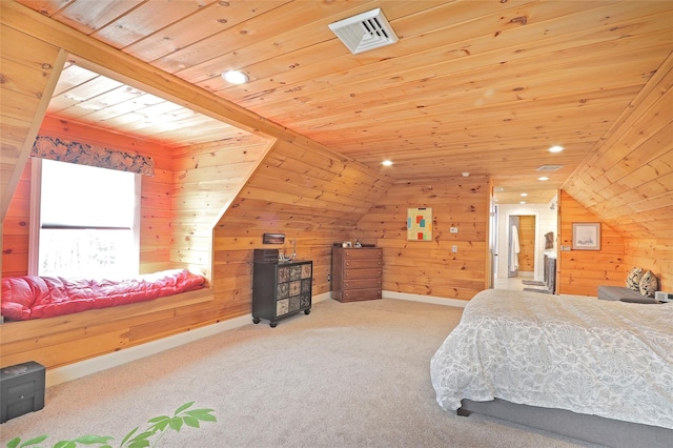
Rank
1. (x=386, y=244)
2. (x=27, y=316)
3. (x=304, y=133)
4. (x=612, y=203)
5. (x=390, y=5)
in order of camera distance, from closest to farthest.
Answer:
(x=390, y=5)
(x=27, y=316)
(x=304, y=133)
(x=612, y=203)
(x=386, y=244)

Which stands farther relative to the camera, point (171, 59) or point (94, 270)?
point (94, 270)

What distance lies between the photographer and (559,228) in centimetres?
659

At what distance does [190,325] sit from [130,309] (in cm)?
76

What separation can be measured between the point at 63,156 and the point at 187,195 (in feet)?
4.24

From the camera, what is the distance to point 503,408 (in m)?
2.26

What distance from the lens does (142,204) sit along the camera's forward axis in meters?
4.16

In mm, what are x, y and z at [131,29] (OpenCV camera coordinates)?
(-1109, -1052, 1870)

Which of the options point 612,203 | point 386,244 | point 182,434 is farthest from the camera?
point 386,244

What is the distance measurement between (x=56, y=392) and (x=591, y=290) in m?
7.79

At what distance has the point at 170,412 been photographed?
235cm

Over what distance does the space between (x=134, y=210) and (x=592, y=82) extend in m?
4.54

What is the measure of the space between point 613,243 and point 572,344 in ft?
17.5

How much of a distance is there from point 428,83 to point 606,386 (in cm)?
219

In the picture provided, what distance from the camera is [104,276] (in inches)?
150

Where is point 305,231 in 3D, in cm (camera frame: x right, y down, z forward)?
(-51, 13, 564)

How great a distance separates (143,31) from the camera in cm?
188

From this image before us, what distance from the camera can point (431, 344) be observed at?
3805 millimetres

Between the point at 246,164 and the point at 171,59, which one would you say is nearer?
the point at 171,59

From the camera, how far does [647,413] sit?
6.36ft

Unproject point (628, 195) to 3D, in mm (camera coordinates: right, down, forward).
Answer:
(3461, -343, 4090)

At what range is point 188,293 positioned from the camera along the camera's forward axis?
3.80 metres

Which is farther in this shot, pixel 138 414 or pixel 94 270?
pixel 94 270
